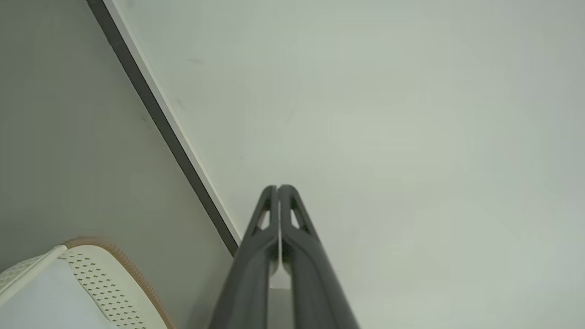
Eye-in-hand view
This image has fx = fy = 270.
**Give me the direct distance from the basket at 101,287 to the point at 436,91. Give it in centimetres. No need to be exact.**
78

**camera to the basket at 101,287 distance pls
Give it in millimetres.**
404

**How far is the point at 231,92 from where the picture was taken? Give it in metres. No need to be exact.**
0.68

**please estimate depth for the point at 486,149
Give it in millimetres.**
696

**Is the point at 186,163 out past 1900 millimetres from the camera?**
no

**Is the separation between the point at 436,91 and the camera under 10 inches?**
no

